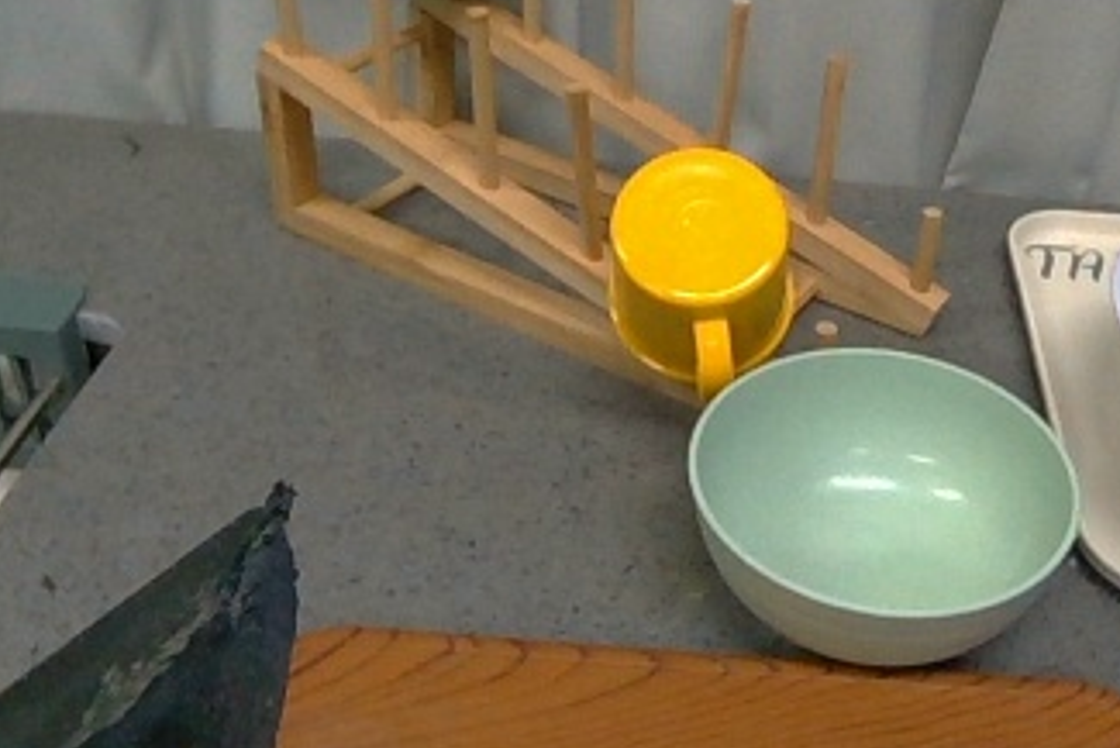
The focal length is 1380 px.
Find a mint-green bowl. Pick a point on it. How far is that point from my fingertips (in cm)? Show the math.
Where the fingertips would meet: at (869, 561), depth: about 10.2 cm
Mint-green bowl: at (887, 498), depth: about 53.4 cm
Ahead = object depth - fingertip depth = 53.4 - 10.2 = 43.2 cm
Right of the fingertips: about 5.1 cm
Down from the fingertips: about 5.4 cm
Distance = sqrt(ahead^2 + right^2 + down^2) = sqrt(43.2^2 + 5.1^2 + 5.4^2) = 43.8 cm
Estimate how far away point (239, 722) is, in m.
0.089
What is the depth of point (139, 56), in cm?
77.1
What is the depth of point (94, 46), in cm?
76.0
